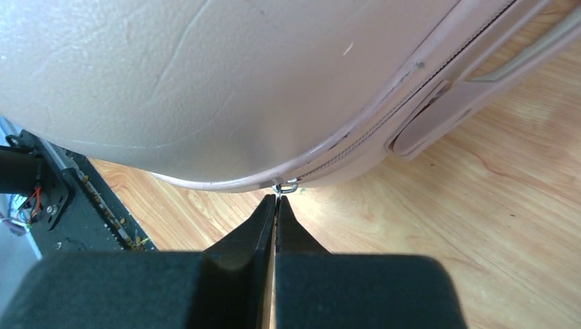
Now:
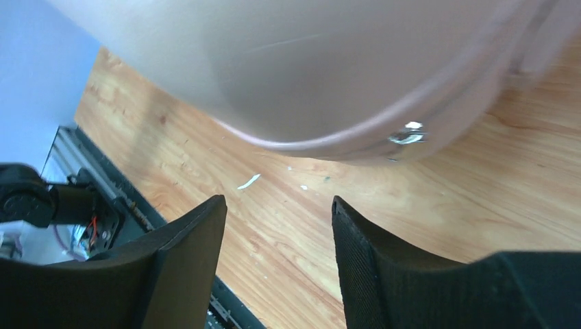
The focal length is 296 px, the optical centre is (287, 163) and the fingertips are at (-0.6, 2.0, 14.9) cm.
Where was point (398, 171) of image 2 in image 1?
[376, 196]
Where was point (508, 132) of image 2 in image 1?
[488, 176]
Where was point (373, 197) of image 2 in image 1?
[347, 217]
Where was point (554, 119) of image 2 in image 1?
[532, 172]
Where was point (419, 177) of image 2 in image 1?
[396, 205]
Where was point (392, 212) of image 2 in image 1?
[364, 235]
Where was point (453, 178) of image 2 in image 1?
[429, 212]
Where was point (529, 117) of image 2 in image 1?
[511, 166]
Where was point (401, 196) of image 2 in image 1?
[375, 221]
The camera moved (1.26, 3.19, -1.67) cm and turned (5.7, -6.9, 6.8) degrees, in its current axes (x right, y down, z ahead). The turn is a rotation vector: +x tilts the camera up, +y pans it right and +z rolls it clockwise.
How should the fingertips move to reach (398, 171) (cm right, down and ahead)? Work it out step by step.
Same point in image 1: (376, 196)
Lens distortion: small
Corrected for the turn = (376, 196) rotated by (-5.7, 6.9, -6.8) degrees = (424, 215)
Shift in y = 215 - 171 = 44 px
Pixels from centre = 215 - 163 = 52 px
Depth = (focal length · move down - pixels from centre · move ahead) / shift = (296 · 3.19 - 52 · (-1.67)) / 44 = (944.24 - (-86.84)) / 44 = 1031.08 / 44 = 23.4 cm
Right of the camera = (x - centre x) · depth / focal length = (398 - 287) · 23.4 / 296 = 8.8 cm
Down from the camera = (y - centre y) · depth / focal length = (171 - 163) · 23.4 / 296 = 0.6 cm
Offset = (right, down, depth) - fingertips = (8.8, 0.6, 23.4) - (-0.6, 2.0, 14.9) = (9.4, -1.4, 8.5) cm
Between the fingers? no
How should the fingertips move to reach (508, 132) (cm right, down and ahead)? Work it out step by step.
Same point in image 1: (488, 176)
Lens distortion: small
Corrected for the turn = (488, 176) rotated by (-5.7, 6.9, -6.8) degrees = (548, 180)
Shift in y = 180 - 132 = 48 px
Pixels from centre = 180 - 163 = 17 px
Depth = (focal length · move down - pixels from centre · move ahead) / shift = (296 · 3.19 - 17 · (-1.67)) / 48 = (944.24 - (-28.39)) / 48 = 972.63 / 48 = 20.3 cm
Right of the camera ≈ 15.4 cm
Down from the camera ≈ -2.1 cm
Offset = (right, down, depth) - fingertips = (15.4, -2.1, 20.3) - (-0.6, 2.0, 14.9) = (16.0, -4.1, 5.4) cm
Between the fingers? no
